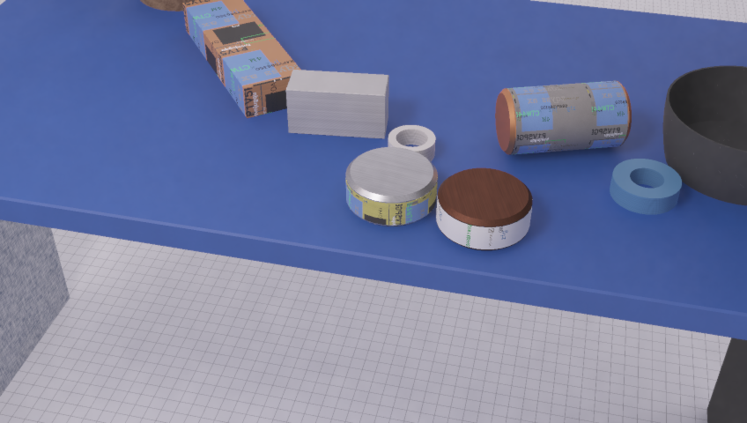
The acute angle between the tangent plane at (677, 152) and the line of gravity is 9 deg.
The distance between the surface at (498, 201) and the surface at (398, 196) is 3.5 inches.
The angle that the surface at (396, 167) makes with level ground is 0 deg.
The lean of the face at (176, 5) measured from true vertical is 14 deg.
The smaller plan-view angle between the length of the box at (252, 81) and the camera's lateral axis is 64 deg.
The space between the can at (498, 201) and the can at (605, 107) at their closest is 2.1 inches.
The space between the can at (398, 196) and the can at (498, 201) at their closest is 0.2 inches.
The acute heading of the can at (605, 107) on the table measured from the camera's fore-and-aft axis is 82 deg.
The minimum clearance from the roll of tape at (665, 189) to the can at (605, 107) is 1.1 inches.
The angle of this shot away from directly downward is 52 deg.
